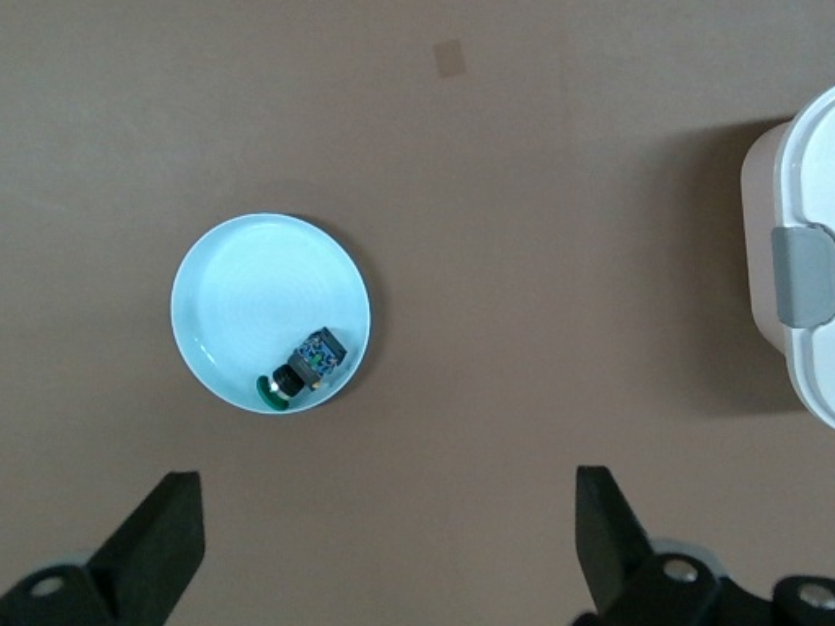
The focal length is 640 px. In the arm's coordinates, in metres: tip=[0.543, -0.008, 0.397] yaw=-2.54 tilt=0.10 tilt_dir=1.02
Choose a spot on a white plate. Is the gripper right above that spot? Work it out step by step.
White plate: pixel (267, 278)
Going straight down, the gripper lands at: (465, 250)
Gap right in the image ≈ -0.183 m
Gap up in the image ≈ -0.025 m
Image right, in the arm's axes = (cos(yaw), sin(yaw)) = (cos(-2.54), sin(-2.54)) = (-0.824, -0.566)
Image up, in the arm's axes = (-sin(yaw), cos(yaw)) = (0.566, -0.824)
Move = gap right × image right + gap up × image up = -0.183 × (-0.824, -0.566) + (-0.025) × (0.566, -0.824) = (0.137, 0.124) m
New position = tip + move = (0.543, -0.008) + (0.137, 0.124) = (0.680, 0.116) m
Length of the move = √(0.137² + 0.124²) = 0.185 m
Lined up (within 0.02 m)? 0.185 ≥ 0.02, so no
